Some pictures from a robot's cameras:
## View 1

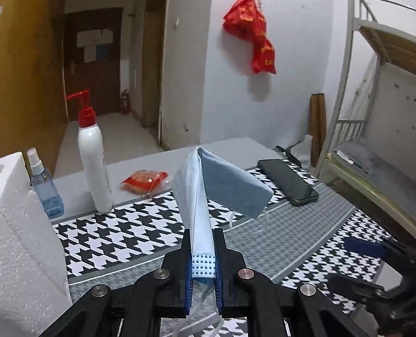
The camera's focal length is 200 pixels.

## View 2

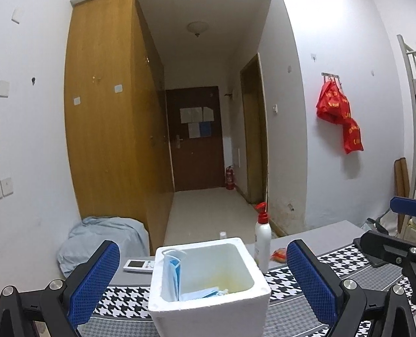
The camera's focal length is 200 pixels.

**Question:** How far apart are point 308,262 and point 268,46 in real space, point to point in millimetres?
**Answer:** 2198 millimetres

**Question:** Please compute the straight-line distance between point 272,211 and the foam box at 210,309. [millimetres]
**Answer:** 2107 millimetres

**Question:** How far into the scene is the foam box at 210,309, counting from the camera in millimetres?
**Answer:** 221 millimetres

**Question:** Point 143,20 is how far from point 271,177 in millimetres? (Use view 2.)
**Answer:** 2223 millimetres

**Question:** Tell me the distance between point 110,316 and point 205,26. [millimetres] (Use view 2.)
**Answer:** 2854 millimetres

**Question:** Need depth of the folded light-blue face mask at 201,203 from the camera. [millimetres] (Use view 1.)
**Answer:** 115 millimetres

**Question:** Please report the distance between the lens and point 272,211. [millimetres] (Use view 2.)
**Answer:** 2174 millimetres

